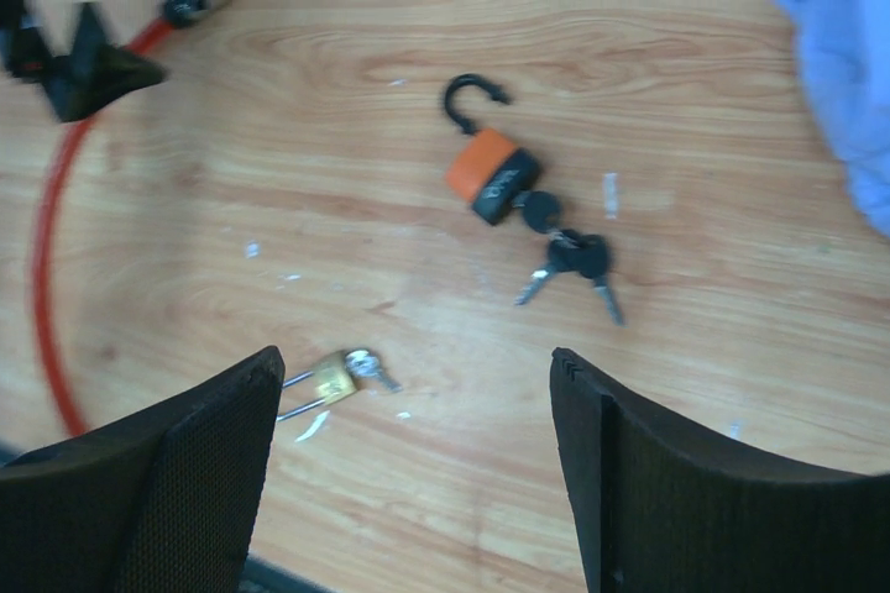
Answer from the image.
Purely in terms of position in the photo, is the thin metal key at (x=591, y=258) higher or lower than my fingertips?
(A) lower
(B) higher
B
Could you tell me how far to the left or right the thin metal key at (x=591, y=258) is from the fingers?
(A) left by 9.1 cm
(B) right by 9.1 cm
B
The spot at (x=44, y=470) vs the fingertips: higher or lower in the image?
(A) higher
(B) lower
B
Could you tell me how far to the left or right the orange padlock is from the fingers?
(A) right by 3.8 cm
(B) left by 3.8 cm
A
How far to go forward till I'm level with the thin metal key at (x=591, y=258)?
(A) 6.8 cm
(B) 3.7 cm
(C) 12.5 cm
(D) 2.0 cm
C
